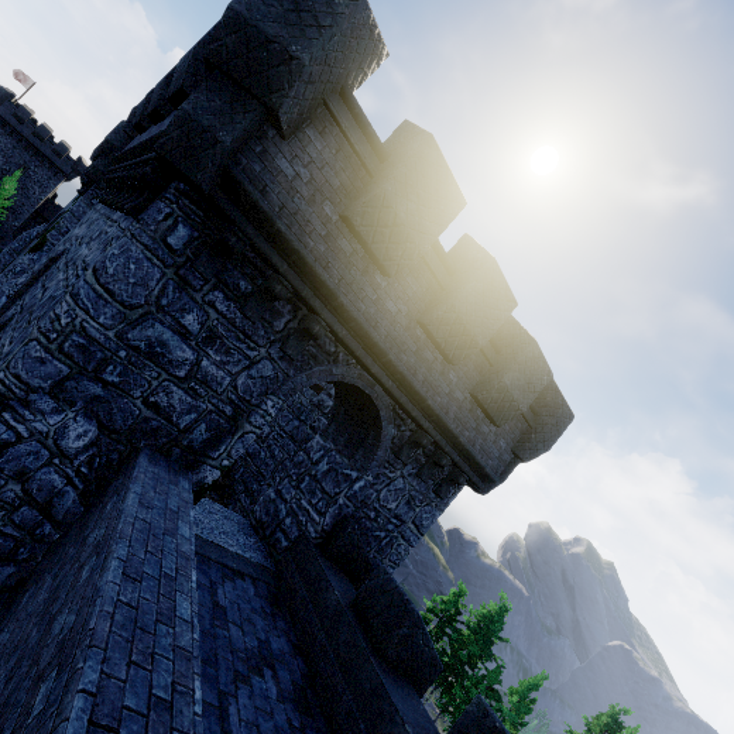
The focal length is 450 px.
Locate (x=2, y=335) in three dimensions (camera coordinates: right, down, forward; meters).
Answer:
(-6.66, -0.57, 8.06)

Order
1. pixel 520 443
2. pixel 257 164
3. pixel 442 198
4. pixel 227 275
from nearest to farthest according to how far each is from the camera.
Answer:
pixel 257 164 < pixel 227 275 < pixel 442 198 < pixel 520 443

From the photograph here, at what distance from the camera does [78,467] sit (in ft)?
21.2

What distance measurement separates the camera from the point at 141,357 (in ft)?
22.0

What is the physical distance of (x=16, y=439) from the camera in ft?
19.1

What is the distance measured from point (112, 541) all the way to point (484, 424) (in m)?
8.48

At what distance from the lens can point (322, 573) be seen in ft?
27.7

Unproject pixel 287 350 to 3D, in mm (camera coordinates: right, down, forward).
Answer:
(-1380, -267, 7769)

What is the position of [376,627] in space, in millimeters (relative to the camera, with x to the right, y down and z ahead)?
(145, 4169, 7065)

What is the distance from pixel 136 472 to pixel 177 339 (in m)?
2.06

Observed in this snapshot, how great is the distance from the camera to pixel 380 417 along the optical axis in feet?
31.5

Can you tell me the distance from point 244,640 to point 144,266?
566cm

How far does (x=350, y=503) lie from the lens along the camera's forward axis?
9759 mm

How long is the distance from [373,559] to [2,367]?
8.68 meters

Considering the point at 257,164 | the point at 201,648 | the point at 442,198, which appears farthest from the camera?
the point at 442,198

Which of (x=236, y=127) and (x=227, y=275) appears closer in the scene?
(x=236, y=127)

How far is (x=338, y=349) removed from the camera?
856cm

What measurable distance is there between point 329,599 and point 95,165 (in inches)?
904

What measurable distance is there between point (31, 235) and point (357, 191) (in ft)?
97.7

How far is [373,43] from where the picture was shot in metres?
6.56

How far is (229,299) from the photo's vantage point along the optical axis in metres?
7.15

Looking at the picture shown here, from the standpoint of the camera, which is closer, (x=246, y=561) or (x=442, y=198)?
(x=442, y=198)

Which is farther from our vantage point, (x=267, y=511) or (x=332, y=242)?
(x=267, y=511)
